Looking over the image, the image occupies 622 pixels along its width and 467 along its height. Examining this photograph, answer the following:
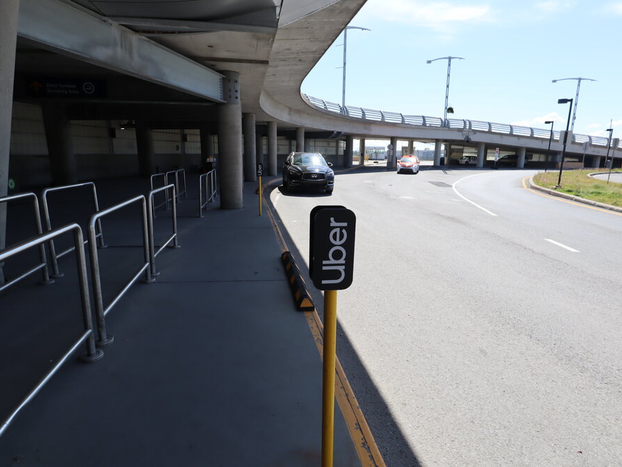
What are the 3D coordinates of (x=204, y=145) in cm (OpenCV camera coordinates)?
(-881, -722, 3230)

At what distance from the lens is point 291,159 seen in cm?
1780

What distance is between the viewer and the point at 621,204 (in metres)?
14.6

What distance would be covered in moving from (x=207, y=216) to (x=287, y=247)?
3.98 m

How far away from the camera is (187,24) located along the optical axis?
699 cm

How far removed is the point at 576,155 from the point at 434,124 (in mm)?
39458

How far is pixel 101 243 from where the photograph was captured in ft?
23.4

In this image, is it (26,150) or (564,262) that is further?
(26,150)

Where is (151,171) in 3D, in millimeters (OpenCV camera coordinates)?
(-10570, -4118, 25797)

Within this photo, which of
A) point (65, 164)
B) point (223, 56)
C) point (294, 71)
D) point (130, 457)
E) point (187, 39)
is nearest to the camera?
point (130, 457)

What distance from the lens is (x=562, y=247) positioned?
8189mm

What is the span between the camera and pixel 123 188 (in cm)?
1774

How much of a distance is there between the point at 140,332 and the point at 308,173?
13.1 metres

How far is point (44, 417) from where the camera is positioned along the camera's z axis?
269cm

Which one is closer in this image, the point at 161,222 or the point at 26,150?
the point at 161,222

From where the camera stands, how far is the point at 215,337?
12.7ft

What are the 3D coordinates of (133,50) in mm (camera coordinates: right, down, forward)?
(-3434, -3549, 7547)

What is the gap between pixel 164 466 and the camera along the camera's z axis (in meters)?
2.28

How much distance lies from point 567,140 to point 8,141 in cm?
2437

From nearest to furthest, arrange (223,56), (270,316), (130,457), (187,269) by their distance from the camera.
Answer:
(130,457), (270,316), (187,269), (223,56)

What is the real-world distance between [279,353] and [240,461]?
1.31 meters

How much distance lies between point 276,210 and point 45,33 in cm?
784
